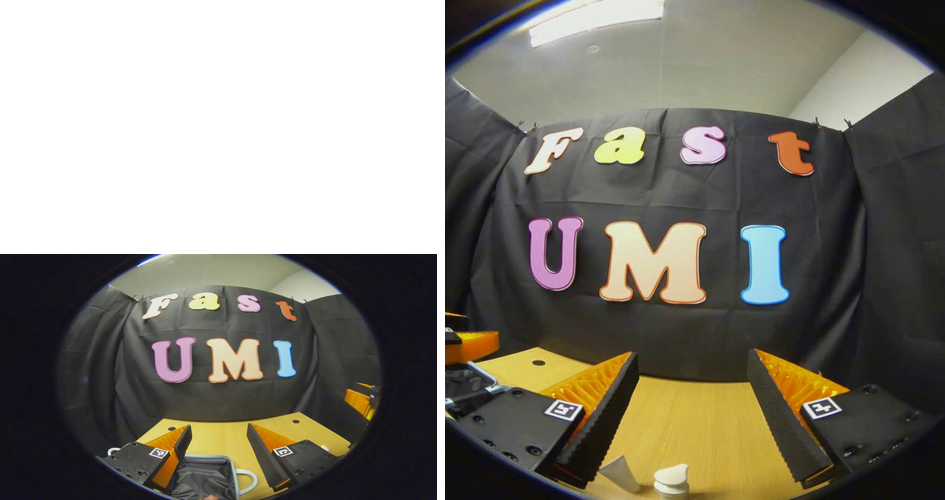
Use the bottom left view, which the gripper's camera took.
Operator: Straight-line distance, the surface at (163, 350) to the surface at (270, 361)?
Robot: About 0.704 m.
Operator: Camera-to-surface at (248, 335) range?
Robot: About 0.648 m.
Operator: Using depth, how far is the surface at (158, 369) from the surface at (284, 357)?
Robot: About 0.861 m.
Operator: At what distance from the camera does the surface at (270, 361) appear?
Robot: About 0.664 m.
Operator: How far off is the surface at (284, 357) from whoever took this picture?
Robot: About 0.649 m.
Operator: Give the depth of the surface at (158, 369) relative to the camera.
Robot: About 0.639 m.
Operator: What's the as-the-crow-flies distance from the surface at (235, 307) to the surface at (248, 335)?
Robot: About 0.280 m.
